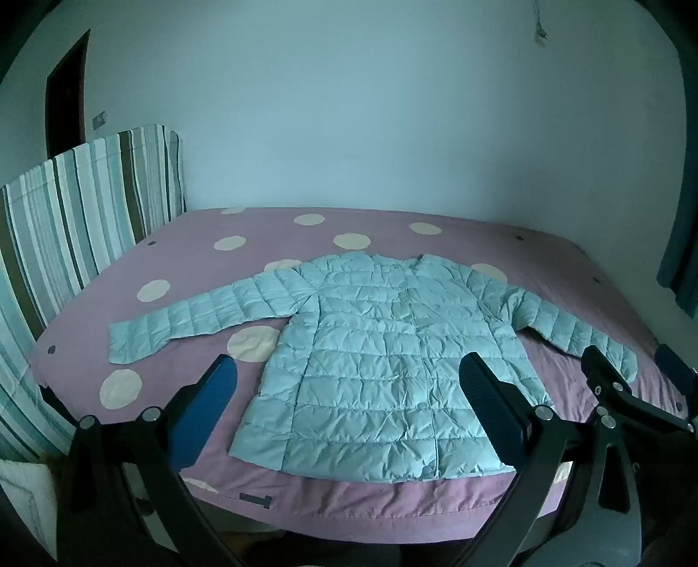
how far apart the wall near (349,109) and the bed near (131,279)
Measure in cm.
89.8 centimeters

how far apart the spot at pixel (163,278) and the jacket near (371,349)
Measure in cm.
58.0 centimeters

how far apart the spot at pixel (514,92) and the spot at pixel (524,216)
Measure in cm.
50.2 centimeters

